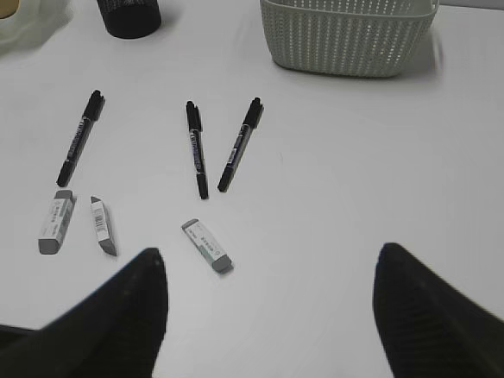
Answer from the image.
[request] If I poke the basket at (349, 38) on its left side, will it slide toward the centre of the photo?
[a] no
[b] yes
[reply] a
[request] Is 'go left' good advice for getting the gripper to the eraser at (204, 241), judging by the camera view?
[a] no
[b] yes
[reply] b
